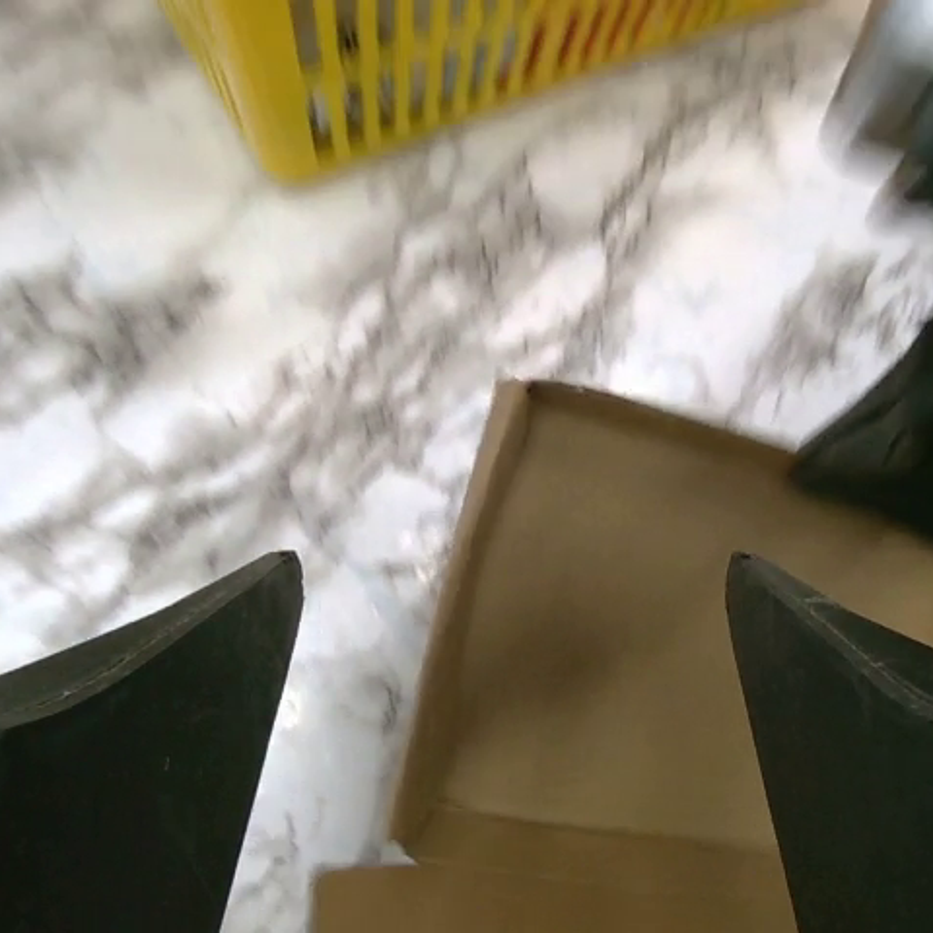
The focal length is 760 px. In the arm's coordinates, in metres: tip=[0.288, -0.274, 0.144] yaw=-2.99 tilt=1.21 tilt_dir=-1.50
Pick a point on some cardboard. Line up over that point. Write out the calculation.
Cardboard: at (580, 792)
Going straight down, the gripper lands at: (460, 634)
Offset right in the image: about 0.042 m
Offset up in the image: about -0.048 m
Image right, in the arm's axes = (cos(yaw), sin(yaw)) = (cos(-2.99), sin(-2.99)) = (-0.989, -0.151)
Image up, in the arm's axes = (-sin(yaw), cos(yaw)) = (0.151, -0.989)
Move = offset right * image right + offset up * image up = 0.042 * (-0.989, -0.151) + (-0.048) * (0.151, -0.989) = (-0.049, 0.041) m
Target = tip + move = (0.288, -0.274) + (-0.049, 0.041) = (0.239, -0.233) m
Distance to move = sqrt((-0.049)^2 + 0.041^2) = 0.064 m
Already lined up (within 0.02 m)? 0.064 >= 0.02, so no
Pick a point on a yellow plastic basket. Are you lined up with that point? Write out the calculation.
Yellow plastic basket: at (329, 82)
Going straight down, the gripper lands at: (460, 634)
Offset right in the image: about -0.055 m
Offset up in the image: about 0.189 m
Image right, in the arm's axes = (cos(yaw), sin(yaw)) = (cos(-2.99), sin(-2.99)) = (-0.989, -0.151)
Image up, in the arm's axes = (-sin(yaw), cos(yaw)) = (0.151, -0.989)
Move = offset right * image right + offset up * image up = -0.055 * (-0.989, -0.151) + 0.189 * (0.151, -0.989) = (0.083, -0.179) m
Target = tip + move = (0.288, -0.274) + (0.083, -0.179) = (0.371, -0.453) m
Distance to move = sqrt(0.083^2 + (-0.179)^2) = 0.197 m
Lined up (within 0.02 m)? 0.197 >= 0.02, so no
